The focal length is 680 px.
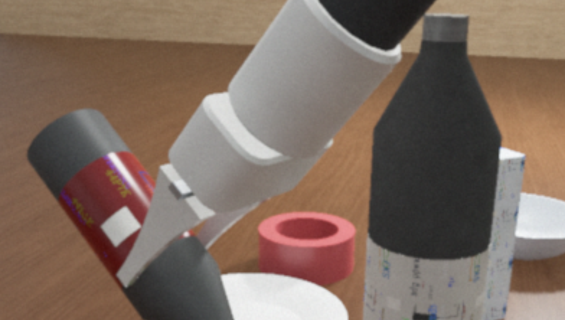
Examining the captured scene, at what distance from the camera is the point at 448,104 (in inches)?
16.98

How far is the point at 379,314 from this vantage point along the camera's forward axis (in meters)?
0.476

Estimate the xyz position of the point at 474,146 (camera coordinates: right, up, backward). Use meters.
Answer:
(0.123, 0.009, -0.428)

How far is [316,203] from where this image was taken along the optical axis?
3.418 ft

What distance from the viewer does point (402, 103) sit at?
44.6 centimetres

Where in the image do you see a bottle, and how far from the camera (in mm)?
[428, 247], 443 mm

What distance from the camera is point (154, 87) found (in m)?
2.115

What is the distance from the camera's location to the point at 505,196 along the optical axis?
25.37 inches

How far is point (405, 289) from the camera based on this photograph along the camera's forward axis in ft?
1.497

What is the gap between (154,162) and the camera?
1.267 meters
